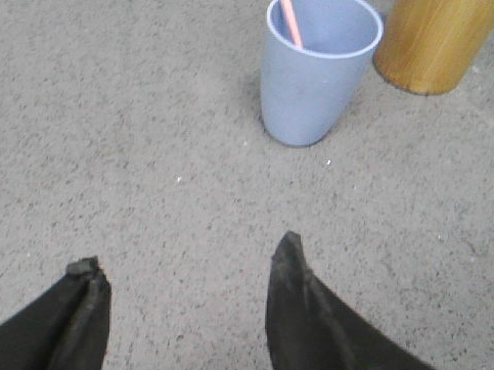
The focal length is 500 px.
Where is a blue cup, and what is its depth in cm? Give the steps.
Location: (308, 84)
Opposite edges: (266, 44), (355, 86)
Size in the image = √((355 - 266)² + (86 - 44)²) = 98 px
Real size ≈ 6.9 cm
Depth = focal length · real size / size in the image = 500 · 6.9 / 98 = 35.2 cm
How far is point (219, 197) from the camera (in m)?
0.38
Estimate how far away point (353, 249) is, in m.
0.36
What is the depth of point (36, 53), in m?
0.47
